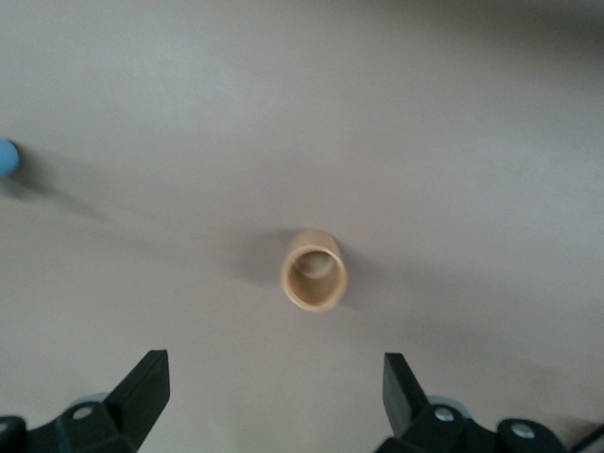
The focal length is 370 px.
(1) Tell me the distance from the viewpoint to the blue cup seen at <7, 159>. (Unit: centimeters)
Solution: Maybe 53.6 cm.
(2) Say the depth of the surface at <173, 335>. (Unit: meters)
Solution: Around 0.614 m.
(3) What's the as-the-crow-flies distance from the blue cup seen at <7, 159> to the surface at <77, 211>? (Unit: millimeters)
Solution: Estimated: 118 mm.
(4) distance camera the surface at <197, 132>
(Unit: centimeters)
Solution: The depth is 54.7 cm.
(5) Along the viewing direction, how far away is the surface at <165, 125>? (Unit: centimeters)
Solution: 54.6 cm from the camera.
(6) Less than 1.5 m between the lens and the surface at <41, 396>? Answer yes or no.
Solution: Yes
